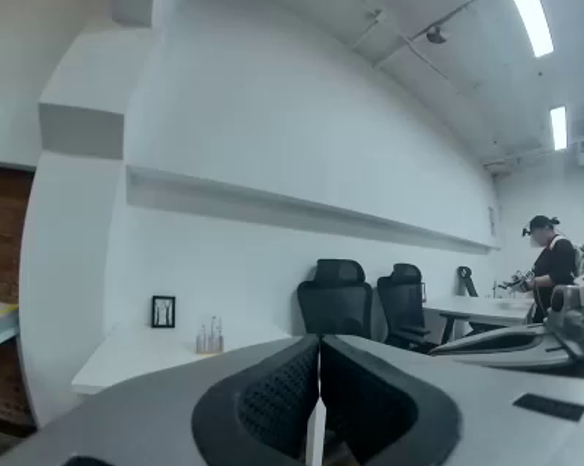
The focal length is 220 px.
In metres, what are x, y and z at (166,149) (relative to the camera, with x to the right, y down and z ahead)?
(-0.596, -0.388, 0.943)

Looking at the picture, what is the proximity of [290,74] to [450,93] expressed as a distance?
2.210 m

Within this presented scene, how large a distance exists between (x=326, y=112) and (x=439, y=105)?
2.084m

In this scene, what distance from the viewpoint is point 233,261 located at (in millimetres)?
1198

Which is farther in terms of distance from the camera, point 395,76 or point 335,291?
point 395,76

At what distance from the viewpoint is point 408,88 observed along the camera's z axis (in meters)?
2.152

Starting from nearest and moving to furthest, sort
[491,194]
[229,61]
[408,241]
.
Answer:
1. [229,61]
2. [408,241]
3. [491,194]

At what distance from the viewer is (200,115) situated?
3.377 ft

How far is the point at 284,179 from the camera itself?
122.0 centimetres

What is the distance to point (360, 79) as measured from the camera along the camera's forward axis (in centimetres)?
172.9

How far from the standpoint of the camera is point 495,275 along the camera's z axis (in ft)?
11.247

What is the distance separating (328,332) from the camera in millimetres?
1227

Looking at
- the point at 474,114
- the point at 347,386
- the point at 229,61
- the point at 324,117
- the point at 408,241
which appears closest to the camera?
the point at 347,386

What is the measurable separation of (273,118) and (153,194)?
0.789 metres

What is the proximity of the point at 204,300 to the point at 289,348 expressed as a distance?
1136 mm

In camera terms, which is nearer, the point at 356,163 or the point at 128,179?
the point at 128,179

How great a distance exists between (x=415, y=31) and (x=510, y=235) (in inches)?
173.85

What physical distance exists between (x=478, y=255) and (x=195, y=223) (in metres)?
4.151

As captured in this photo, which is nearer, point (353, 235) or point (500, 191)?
point (353, 235)

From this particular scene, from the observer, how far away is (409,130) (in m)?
2.015

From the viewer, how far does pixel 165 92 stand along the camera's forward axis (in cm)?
94.7

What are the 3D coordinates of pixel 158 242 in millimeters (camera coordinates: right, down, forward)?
(-670, 49, 1032)

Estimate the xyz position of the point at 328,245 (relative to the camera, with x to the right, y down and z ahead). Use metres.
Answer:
(0.253, 0.087, 1.513)
